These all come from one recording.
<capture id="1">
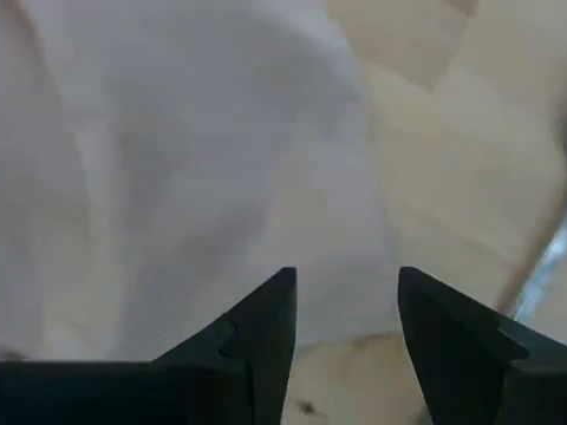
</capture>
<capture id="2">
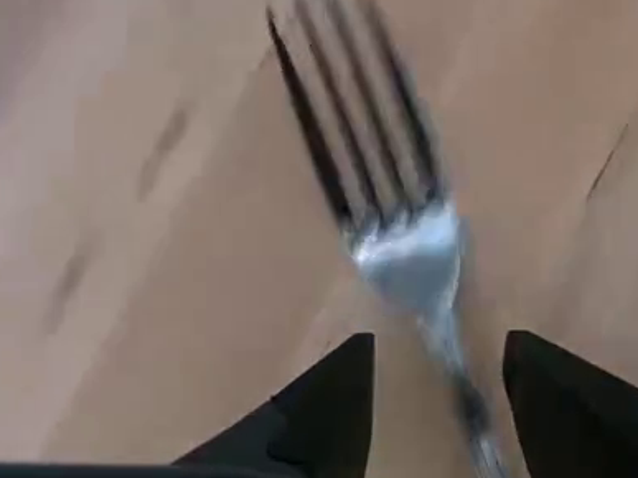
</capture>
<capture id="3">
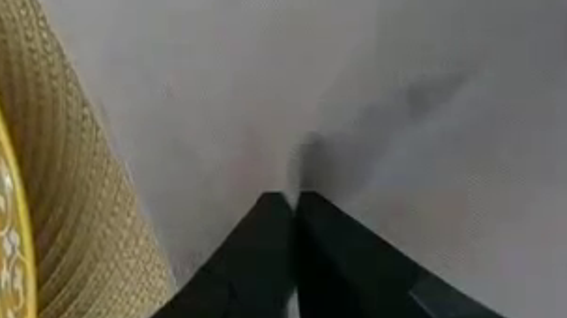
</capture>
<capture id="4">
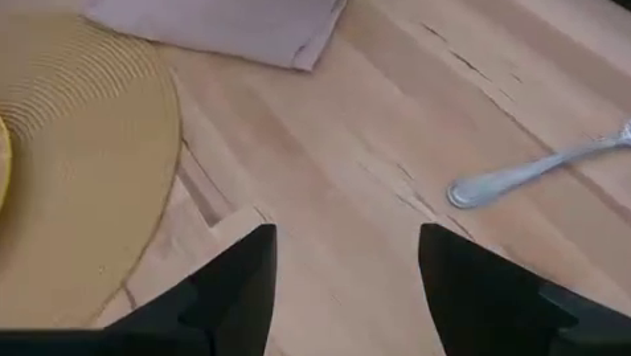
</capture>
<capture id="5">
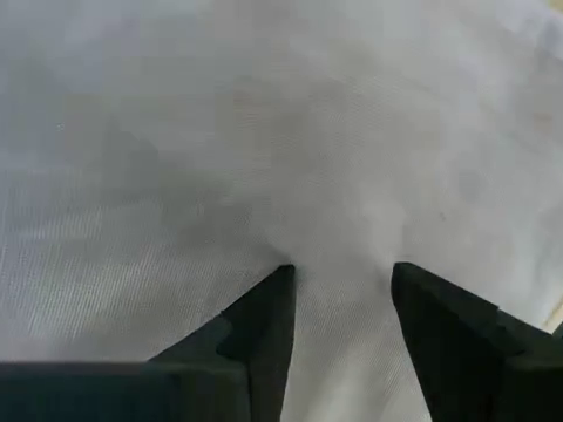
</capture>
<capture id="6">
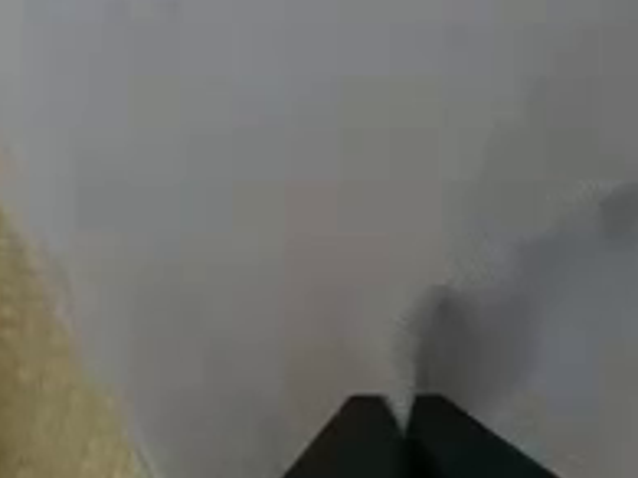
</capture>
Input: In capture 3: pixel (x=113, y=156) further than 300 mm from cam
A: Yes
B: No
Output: B
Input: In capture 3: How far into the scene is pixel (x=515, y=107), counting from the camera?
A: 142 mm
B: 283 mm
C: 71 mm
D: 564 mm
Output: A
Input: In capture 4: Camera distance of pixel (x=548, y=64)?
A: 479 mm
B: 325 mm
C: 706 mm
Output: B
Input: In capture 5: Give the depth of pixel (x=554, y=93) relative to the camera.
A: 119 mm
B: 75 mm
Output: A
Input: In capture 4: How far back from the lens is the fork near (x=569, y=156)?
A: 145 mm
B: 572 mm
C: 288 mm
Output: C
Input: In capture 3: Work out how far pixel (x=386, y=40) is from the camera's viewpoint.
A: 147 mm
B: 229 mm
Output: A
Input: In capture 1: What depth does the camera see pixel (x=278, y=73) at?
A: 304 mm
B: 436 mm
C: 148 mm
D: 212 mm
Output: C
